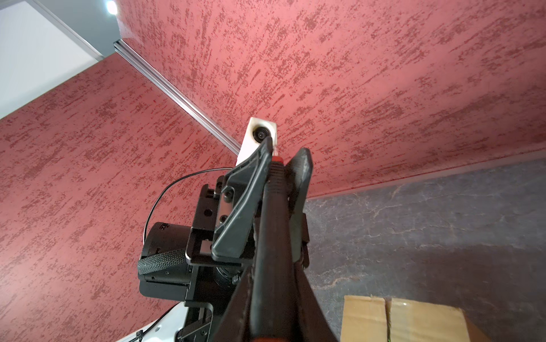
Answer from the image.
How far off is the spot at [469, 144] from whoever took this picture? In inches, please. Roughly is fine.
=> 16 in, roughly.
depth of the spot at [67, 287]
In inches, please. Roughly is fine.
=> I'd estimate 21 in.
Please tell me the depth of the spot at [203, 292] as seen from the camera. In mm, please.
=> 204 mm.
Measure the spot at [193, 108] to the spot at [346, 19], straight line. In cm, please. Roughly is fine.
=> It's about 64 cm.
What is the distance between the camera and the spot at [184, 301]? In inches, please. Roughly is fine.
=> Roughly 8 in from the viewpoint.
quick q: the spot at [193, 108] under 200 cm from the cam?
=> Yes.
